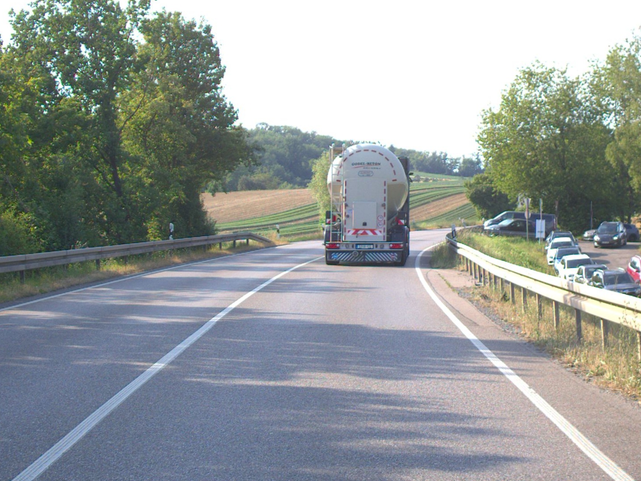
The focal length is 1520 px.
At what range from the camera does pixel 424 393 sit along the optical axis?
1402cm

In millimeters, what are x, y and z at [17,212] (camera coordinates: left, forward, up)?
(9062, 45603, 839)

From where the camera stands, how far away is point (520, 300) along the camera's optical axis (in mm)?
27713

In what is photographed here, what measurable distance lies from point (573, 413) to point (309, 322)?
11068mm

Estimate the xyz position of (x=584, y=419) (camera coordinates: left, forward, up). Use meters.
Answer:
(-2.15, 12.35, -1.44)

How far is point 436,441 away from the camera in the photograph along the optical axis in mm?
10910

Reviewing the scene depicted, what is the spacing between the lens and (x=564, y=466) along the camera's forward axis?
32.3 ft

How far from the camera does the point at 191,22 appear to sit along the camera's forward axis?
6870 cm

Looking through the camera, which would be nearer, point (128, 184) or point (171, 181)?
point (128, 184)

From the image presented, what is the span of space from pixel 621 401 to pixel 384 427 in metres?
2.86

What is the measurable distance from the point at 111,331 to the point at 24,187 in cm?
2883

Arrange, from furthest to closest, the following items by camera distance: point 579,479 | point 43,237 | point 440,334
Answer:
point 43,237
point 440,334
point 579,479

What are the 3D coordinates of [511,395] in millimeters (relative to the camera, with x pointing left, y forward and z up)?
(-1761, 14050, -1418)

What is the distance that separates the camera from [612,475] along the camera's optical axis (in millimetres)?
9586

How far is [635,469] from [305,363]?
24.1 ft

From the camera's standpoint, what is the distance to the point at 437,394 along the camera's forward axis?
13.9 m

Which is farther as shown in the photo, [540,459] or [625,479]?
[540,459]

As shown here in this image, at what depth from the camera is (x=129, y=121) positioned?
57.4m

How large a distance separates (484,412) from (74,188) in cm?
3763

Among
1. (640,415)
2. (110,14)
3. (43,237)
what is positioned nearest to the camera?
(640,415)

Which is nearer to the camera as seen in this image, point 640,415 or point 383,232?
point 640,415

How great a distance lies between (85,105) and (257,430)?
40.2 metres

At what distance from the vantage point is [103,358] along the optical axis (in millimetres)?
17235
